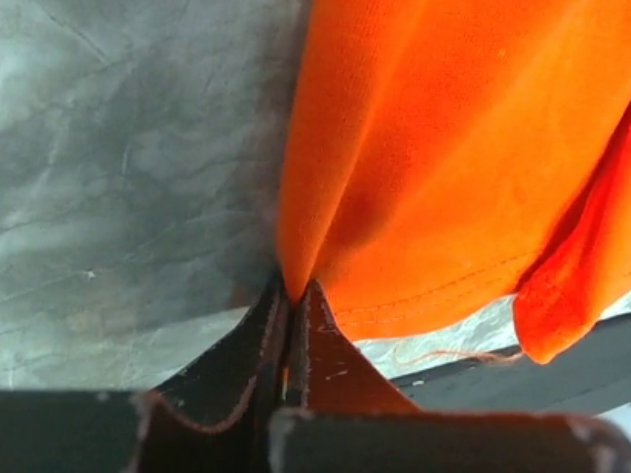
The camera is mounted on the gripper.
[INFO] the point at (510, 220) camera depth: 16.3 centimeters
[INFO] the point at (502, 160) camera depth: 14.4 centimeters
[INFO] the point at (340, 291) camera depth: 15.4 centimeters
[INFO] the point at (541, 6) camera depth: 11.0 centimeters
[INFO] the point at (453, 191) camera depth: 14.3 centimeters
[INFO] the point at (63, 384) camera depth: 14.4 centimeters
